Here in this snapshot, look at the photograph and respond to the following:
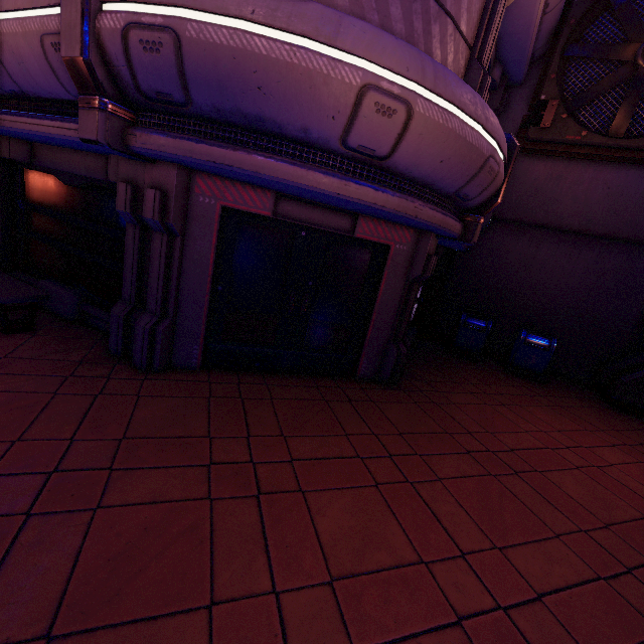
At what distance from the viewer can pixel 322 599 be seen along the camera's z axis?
92.5 inches

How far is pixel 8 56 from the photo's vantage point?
4.04 meters

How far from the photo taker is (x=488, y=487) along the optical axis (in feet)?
13.1

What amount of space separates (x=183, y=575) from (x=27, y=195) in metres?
7.87

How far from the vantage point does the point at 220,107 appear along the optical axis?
3.35 metres

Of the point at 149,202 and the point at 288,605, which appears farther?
the point at 149,202

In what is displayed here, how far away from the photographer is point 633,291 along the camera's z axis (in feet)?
28.5

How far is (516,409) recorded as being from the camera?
21.6 feet

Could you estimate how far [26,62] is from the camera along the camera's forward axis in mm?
3947

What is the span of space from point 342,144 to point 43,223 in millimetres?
6462

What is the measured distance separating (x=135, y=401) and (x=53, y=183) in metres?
4.97

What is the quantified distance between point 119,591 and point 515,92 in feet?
42.2

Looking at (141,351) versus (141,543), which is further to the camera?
(141,351)

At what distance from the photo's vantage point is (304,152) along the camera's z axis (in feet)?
12.1

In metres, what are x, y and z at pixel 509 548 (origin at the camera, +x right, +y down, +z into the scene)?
(1.84, 2.22, 3.16)

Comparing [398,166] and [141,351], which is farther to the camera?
[141,351]

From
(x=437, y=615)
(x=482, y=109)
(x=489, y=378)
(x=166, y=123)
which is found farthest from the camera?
(x=489, y=378)

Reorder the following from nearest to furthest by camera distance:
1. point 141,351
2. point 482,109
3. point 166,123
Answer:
point 166,123, point 482,109, point 141,351

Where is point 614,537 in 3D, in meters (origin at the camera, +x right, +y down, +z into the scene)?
(3.29, 2.43, 3.62)

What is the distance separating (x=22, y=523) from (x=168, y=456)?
3.74 ft

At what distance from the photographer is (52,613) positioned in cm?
195

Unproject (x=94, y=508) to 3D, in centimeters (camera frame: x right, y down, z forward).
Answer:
(-186, 152, 262)

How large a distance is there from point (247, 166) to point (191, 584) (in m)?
3.81
